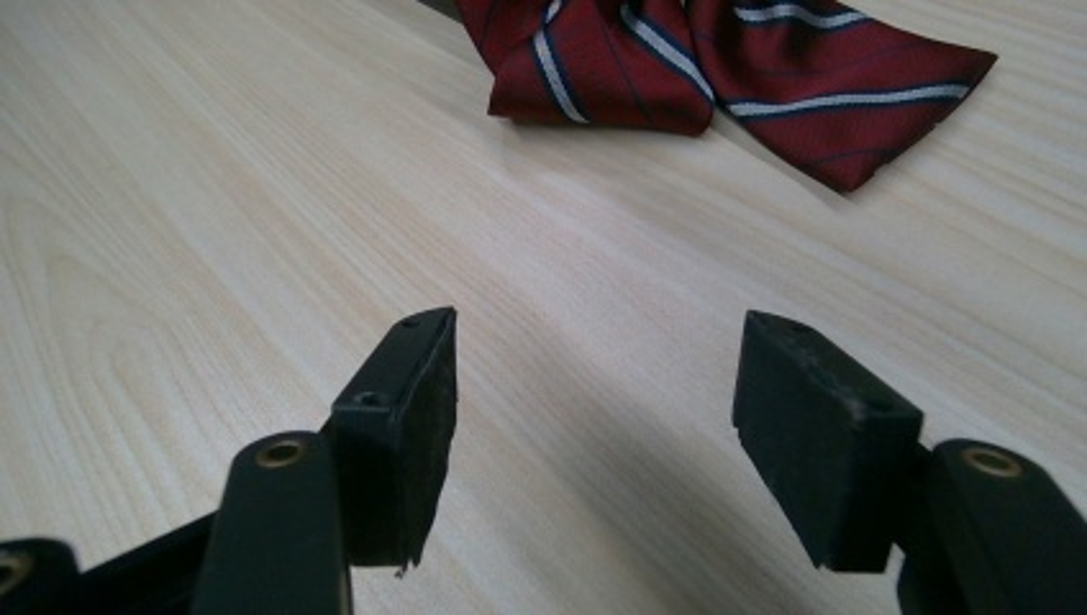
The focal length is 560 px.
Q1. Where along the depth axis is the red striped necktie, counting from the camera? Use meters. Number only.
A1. 0.158

